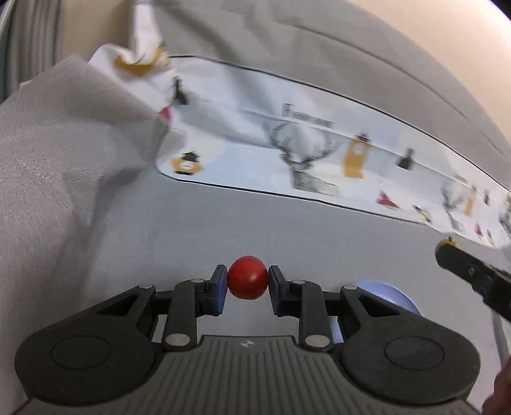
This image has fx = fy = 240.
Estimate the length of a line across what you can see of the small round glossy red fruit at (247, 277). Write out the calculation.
Physical size ≈ 2.8 cm
Edges: (247, 255), (247, 299)
Size in the image = 299 − 255 = 44 px
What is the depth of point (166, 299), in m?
0.093
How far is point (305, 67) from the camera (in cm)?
42.5
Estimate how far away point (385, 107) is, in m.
0.475
